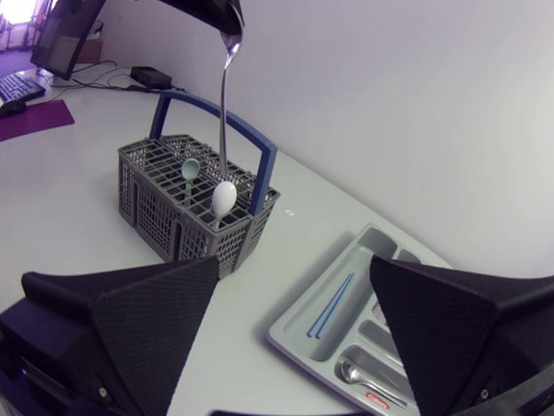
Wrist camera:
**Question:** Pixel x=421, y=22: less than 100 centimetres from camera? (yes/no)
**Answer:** yes

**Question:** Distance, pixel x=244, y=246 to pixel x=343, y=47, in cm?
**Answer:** Somewhere around 64.0 centimetres.

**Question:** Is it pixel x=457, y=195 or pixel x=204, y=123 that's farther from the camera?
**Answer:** I think pixel x=204, y=123.

